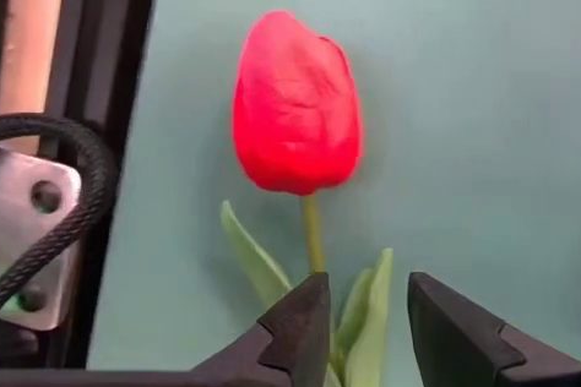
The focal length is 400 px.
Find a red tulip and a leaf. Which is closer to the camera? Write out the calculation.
Red tulip: at (298, 124), depth ≈ 8.8 cm
Leaf: at (365, 355), depth ≈ 11.2 cm
Comparison: 8.8 < 11.2
Closer: red tulip
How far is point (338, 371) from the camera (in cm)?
11.3
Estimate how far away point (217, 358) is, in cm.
6.2
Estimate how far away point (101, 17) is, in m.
0.109
